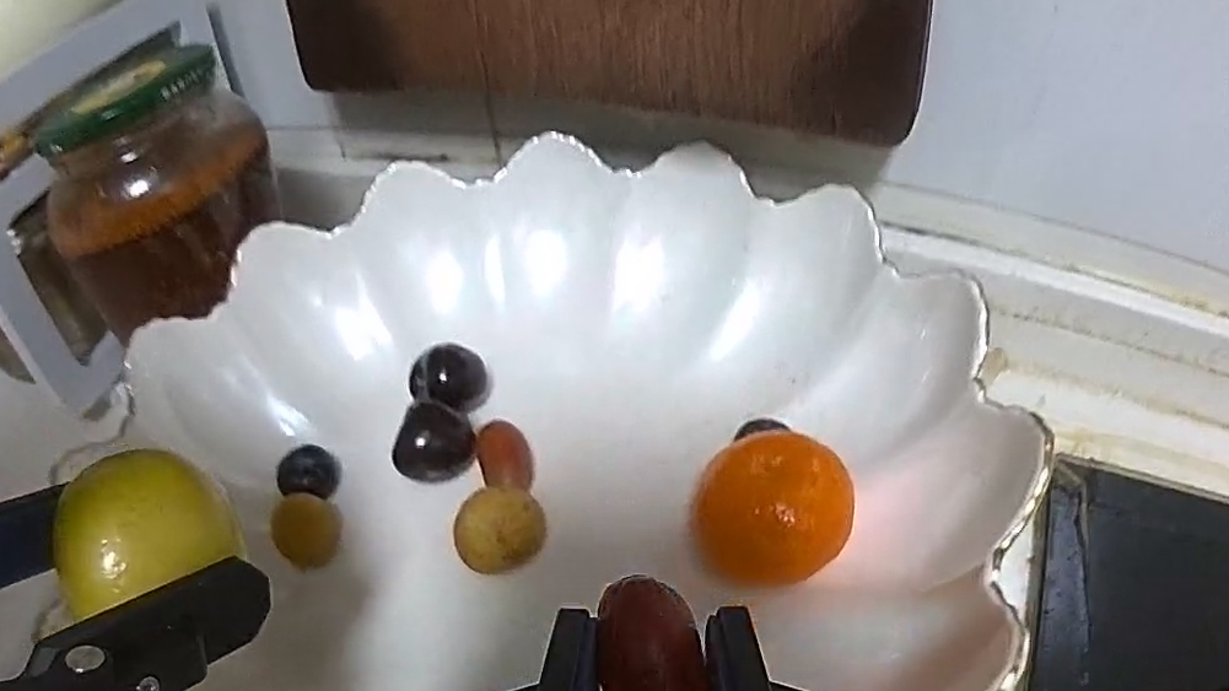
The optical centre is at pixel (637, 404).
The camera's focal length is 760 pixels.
Where would the green apple be in the camera's coordinate system (x forward, y left, z up)? Give x, y, z in centimetres.
Answer: [12.3, 9.8, -2.0]
Camera-frame coordinates of the orange mandarin (x forward, y left, z up), in centimetres?
Answer: [20.0, -3.3, -2.2]
Give three numbers, x, y, z, in centimetres: the position of the green-lidded jar relative to the camera, with axes x forward, y left, z up.
Answer: [22.6, 17.9, 8.4]
